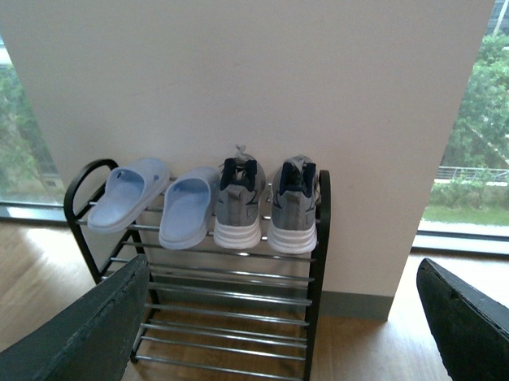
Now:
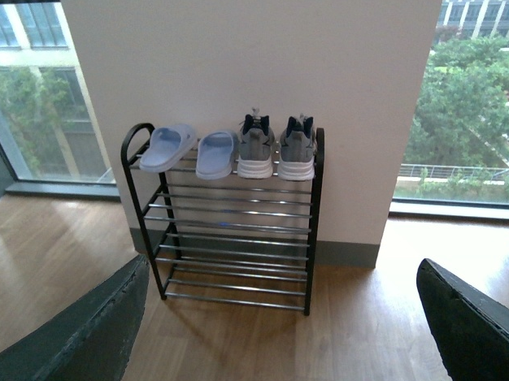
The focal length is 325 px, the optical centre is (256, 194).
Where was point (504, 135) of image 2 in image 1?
[507, 135]
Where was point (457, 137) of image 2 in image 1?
[459, 137]
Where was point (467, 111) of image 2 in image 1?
[469, 111]
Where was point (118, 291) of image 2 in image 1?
on the gripper
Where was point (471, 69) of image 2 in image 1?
[473, 69]
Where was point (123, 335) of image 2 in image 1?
on the gripper
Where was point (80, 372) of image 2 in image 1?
on the gripper
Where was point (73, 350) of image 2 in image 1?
on the gripper
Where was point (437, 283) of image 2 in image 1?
on the gripper
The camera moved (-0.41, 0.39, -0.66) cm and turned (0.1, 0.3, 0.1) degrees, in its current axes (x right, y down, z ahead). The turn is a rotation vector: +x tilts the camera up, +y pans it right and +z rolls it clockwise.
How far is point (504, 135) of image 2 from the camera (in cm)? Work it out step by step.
Match in image 1: (507, 135)
Lens distortion: small
Without the rotation = (507, 135) rotated by (-0.1, -0.3, -0.1) degrees = (504, 135)
Disparity in x = 504 - 504 = 0 px, too small to triangulate
Depth by eye ≈ 115.7 cm
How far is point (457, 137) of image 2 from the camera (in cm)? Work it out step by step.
Match in image 1: (459, 137)
Lens distortion: small
Without the rotation = (459, 137) rotated by (-0.1, -0.3, -0.1) degrees = (456, 137)
Disparity in x = 456 - 457 = -1 px, too small to triangulate
Depth by eye ≈ 120.0 cm
